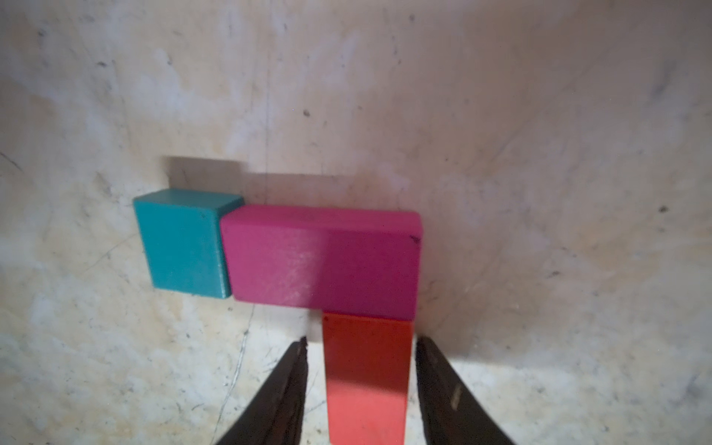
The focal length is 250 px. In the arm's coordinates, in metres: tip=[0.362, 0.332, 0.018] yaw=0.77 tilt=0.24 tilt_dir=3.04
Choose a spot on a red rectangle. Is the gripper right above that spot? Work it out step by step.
Red rectangle: at (365, 378)
Going straight down, the gripper lands at: (358, 362)
Offset right in the picture: about 0.004 m
Offset up in the picture: about 0.002 m
Picture right, in the arm's axes = (cos(yaw), sin(yaw)) = (cos(0.77), sin(0.77)) = (0.718, 0.696)
Picture up, in the arm's axes = (-sin(yaw), cos(yaw)) = (-0.696, 0.718)
Move = offset right * picture right + offset up * picture up = 0.004 * (0.718, 0.696) + 0.002 * (-0.696, 0.718) = (0.001, 0.004) m
New position = tip + move = (0.362, 0.332) + (0.001, 0.004) = (0.363, 0.336) m
Distance to move = sqrt(0.001^2 + 0.004^2) = 0.004 m
Lined up (within 0.02 m)? 0.004 < 0.02, so yes
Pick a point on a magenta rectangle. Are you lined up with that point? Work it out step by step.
Magenta rectangle: at (324, 262)
Going straight down, the gripper lands at: (358, 362)
Offset right in the picture: about -0.010 m
Offset up in the picture: about 0.043 m
Picture right, in the arm's axes = (cos(yaw), sin(yaw)) = (cos(0.77), sin(0.77)) = (0.718, 0.696)
Picture up, in the arm's axes = (-sin(yaw), cos(yaw)) = (-0.696, 0.718)
Move = offset right * picture right + offset up * picture up = -0.010 * (0.718, 0.696) + 0.043 * (-0.696, 0.718) = (-0.037, 0.024) m
New position = tip + move = (0.362, 0.332) + (-0.037, 0.024) = (0.325, 0.356) m
Distance to move = sqrt((-0.037)^2 + 0.024^2) = 0.044 m
Lined up (within 0.02 m)? 0.044 >= 0.02, so no
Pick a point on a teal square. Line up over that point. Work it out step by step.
Teal square: at (185, 244)
Going straight down, the gripper lands at: (358, 362)
Offset right in the picture: about -0.056 m
Offset up in the picture: about 0.046 m
Picture right, in the arm's axes = (cos(yaw), sin(yaw)) = (cos(0.77), sin(0.77)) = (0.718, 0.696)
Picture up, in the arm's axes = (-sin(yaw), cos(yaw)) = (-0.696, 0.718)
Move = offset right * picture right + offset up * picture up = -0.056 * (0.718, 0.696) + 0.046 * (-0.696, 0.718) = (-0.072, -0.006) m
New position = tip + move = (0.362, 0.332) + (-0.072, -0.006) = (0.290, 0.326) m
Distance to move = sqrt((-0.072)^2 + (-0.006)^2) = 0.072 m
Already lined up (within 0.02 m)? 0.072 >= 0.02, so no
